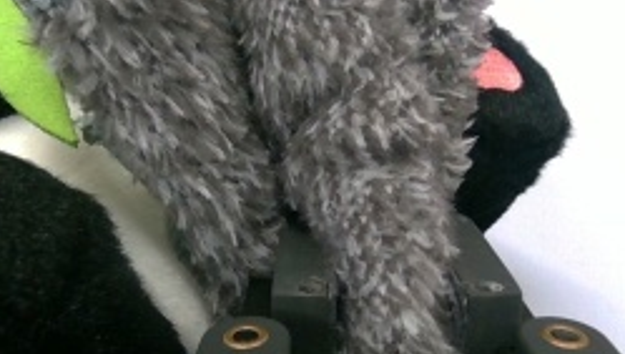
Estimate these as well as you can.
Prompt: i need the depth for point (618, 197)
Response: About 180 millimeters.

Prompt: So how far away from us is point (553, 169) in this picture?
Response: About 191 millimeters.

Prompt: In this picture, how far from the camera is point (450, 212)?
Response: About 90 millimeters.

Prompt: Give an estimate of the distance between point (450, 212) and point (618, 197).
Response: About 120 millimeters.

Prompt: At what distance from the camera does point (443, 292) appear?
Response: About 78 millimeters.

